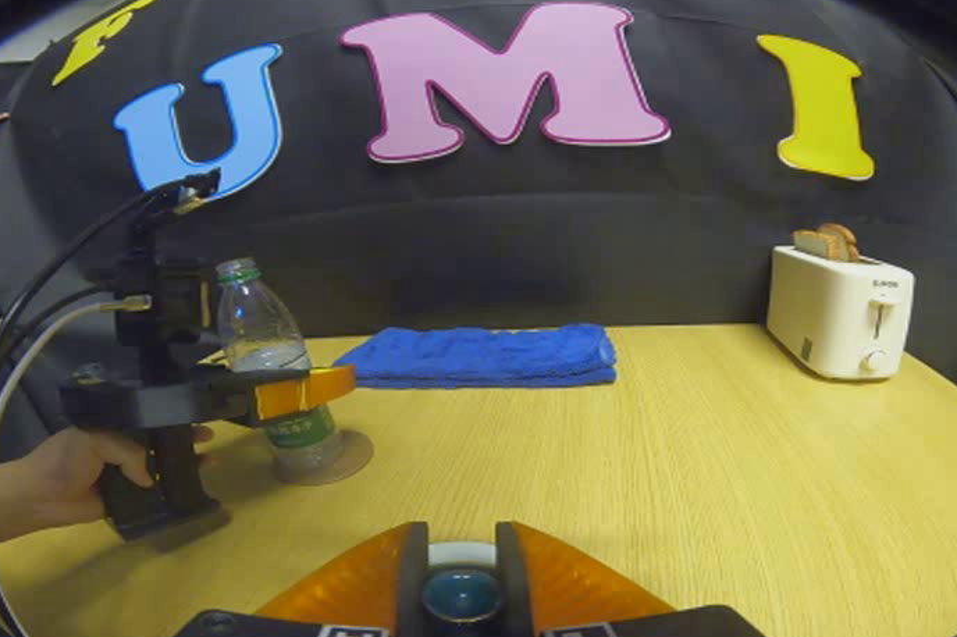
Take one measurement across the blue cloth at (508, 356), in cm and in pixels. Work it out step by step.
Real span ≈ 36.8 cm
Edge pixels: (337, 360), (613, 354)
Span in the image = √((613 − 337)² + (360 − 354)²) = 276 px
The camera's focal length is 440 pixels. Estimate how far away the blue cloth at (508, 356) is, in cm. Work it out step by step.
Distance = focal length × real span ÷ span in the image = 440 × 36.8 ÷ 276 = 58.7 cm
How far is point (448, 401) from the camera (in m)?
0.507
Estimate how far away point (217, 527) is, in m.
0.318
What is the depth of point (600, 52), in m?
0.419
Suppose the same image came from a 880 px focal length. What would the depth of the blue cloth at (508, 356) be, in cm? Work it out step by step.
Distance = focal length × real span ÷ span in the image = 880 × 36.8 ÷ 276 = 117.3 cm
